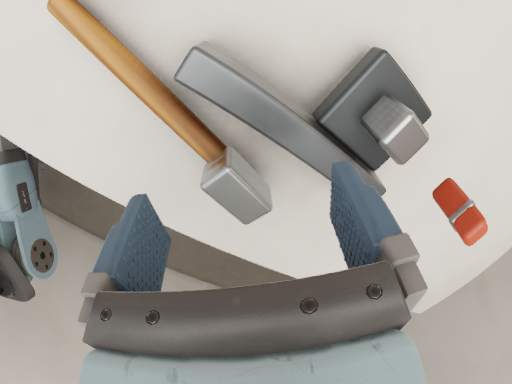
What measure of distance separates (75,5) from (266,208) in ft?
0.823

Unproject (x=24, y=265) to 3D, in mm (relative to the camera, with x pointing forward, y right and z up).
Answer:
(483, -677, -215)

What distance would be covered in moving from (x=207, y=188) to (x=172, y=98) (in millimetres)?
82

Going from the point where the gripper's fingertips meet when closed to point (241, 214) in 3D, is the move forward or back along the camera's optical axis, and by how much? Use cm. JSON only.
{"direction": "forward", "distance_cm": 9.8}

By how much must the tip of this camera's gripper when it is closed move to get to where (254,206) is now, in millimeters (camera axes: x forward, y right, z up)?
(93, 6, -6)

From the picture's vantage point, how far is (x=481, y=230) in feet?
0.438

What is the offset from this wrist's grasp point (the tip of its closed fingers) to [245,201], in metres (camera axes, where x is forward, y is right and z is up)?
(0.088, -0.002, -0.001)

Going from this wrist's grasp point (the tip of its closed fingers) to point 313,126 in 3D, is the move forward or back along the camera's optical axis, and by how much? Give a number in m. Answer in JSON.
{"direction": "forward", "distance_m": 0.055}

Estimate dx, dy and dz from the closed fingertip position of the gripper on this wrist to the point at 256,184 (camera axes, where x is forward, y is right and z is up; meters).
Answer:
(0.093, 0.008, 0.014)

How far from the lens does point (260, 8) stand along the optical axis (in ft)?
0.551

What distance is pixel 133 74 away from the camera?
0.168 m

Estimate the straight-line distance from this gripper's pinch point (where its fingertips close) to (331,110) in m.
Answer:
0.120

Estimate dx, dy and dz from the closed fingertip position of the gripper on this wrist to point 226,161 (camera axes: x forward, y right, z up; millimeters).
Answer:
(73, -17, 32)

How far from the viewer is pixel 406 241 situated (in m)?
0.072

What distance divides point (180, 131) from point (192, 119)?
0.015 m

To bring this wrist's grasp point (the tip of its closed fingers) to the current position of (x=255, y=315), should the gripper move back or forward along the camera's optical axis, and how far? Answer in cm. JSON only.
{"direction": "back", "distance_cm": 7.3}

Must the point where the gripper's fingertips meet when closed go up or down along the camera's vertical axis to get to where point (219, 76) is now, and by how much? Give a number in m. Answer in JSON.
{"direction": "up", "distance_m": 0.086}

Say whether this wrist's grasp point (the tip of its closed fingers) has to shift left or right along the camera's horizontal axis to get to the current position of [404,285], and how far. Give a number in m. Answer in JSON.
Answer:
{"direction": "right", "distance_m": 0.052}

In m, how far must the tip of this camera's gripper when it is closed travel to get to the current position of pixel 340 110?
0.124

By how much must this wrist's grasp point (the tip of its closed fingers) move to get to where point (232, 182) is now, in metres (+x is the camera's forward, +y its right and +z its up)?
(0.075, -0.012, 0.015)
